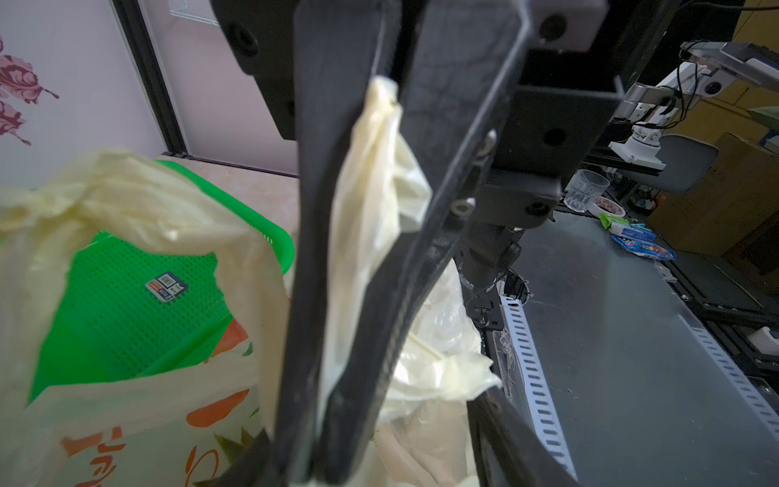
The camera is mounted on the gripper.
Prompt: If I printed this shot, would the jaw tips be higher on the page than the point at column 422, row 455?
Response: yes

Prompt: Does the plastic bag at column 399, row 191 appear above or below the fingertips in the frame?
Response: above

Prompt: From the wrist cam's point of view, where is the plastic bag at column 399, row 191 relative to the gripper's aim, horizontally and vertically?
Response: 1 millimeter to the right; 73 millimeters up

